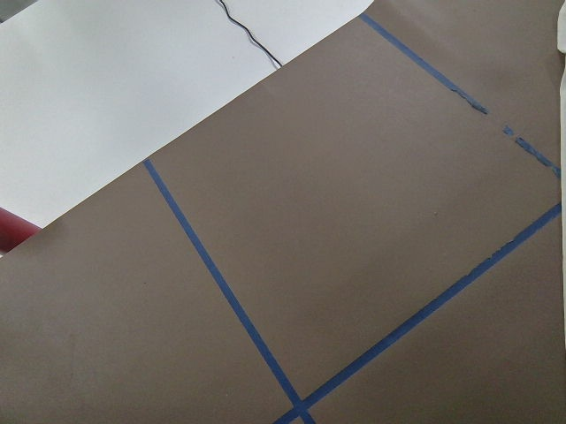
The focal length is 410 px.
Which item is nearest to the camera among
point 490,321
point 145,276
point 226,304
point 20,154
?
point 490,321

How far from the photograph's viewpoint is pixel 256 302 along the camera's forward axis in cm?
48.6

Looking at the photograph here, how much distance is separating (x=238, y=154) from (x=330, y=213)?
159 mm

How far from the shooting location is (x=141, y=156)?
740mm

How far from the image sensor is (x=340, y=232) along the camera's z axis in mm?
502

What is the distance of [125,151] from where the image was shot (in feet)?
2.46

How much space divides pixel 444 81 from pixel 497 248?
0.800ft

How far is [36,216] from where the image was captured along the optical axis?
0.73 m

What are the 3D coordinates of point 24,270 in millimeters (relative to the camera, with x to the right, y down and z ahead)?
(-355, 77, 561)

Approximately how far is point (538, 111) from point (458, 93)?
0.325 ft

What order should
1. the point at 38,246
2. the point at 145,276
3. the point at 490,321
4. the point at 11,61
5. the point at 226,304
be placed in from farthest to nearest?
the point at 11,61 > the point at 38,246 > the point at 145,276 > the point at 226,304 > the point at 490,321

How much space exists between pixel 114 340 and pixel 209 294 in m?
0.13

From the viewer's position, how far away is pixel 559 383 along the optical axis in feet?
1.31

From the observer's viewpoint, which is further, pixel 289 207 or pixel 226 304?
pixel 289 207

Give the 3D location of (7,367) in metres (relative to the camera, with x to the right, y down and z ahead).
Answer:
(-0.344, 0.190, 0.509)

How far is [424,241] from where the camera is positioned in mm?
480

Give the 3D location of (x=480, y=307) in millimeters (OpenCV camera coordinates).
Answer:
(211, 100, 440)

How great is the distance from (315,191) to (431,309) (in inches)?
7.79

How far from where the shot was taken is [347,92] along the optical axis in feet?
1.92

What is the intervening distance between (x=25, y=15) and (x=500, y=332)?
1.16m

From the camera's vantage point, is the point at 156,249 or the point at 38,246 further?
the point at 38,246

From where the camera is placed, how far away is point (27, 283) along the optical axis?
0.55 m
